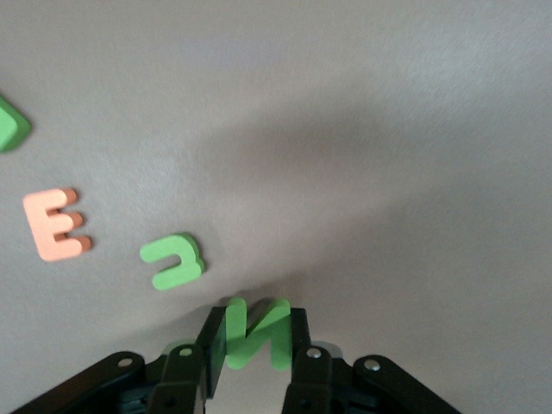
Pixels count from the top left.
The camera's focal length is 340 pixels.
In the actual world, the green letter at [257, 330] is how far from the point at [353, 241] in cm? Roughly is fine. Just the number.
6
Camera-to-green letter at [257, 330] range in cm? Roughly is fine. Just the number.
15
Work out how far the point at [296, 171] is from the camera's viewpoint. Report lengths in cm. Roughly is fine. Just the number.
16
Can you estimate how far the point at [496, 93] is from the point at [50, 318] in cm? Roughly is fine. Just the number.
24
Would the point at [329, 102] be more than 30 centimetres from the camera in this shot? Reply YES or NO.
NO.
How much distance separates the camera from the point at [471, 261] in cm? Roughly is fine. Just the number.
17
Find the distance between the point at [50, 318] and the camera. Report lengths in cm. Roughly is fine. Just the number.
16
